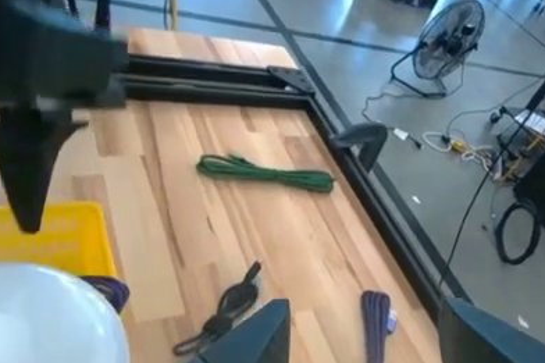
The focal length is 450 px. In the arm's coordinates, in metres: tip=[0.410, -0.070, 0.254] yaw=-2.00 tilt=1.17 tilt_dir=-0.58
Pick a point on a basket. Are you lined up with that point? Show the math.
Basket: pixel (68, 245)
Where the gripper would land, going straight down: below the picture
Error right in the picture: about -0.150 m
Error up in the picture: about 0.192 m
Picture right, in the arm's axes = (cos(yaw), sin(yaw)) = (cos(-2.00), sin(-2.00)) = (-0.416, -0.909)
Picture up, in the arm's axes = (-sin(yaw), cos(yaw)) = (0.909, -0.416)
Move = error right * picture right + error up * picture up = -0.150 * (-0.416, -0.909) + 0.192 * (0.909, -0.416) = (0.237, 0.056) m
New position = tip + move = (0.410, -0.070) + (0.237, 0.056) = (0.647, -0.014) m
Distance to move = sqrt(0.237^2 + 0.056^2) = 0.244 m
Lined up (within 0.02 m)? 0.244 >= 0.02, so no
